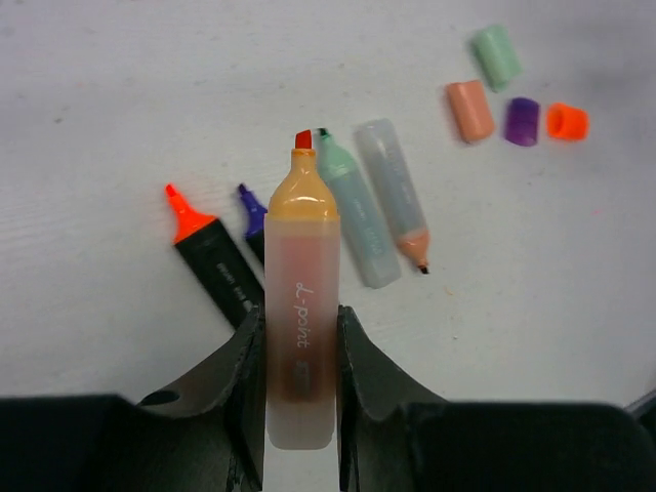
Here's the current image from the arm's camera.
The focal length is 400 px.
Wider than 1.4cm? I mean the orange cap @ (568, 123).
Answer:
yes
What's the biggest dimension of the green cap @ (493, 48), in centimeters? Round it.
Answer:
4cm
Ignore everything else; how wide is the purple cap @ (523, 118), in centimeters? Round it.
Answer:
2cm
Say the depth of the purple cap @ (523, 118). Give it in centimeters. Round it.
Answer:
30cm
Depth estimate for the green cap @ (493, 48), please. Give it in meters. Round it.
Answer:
0.29m
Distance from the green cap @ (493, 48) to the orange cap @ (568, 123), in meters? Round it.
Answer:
0.09m
